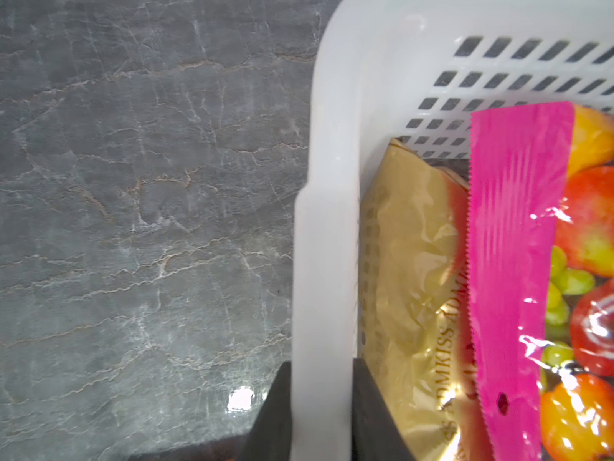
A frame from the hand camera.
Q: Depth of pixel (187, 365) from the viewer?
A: Maybe 17.6 centimeters.
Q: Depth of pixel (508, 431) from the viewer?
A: Maybe 10.3 centimeters.
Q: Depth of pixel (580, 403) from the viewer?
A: Maybe 10.8 centimeters.
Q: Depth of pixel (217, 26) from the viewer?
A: Maybe 17.0 centimeters.
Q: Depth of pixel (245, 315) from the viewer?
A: Maybe 17.7 centimeters.
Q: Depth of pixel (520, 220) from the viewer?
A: Maybe 10.0 centimeters.
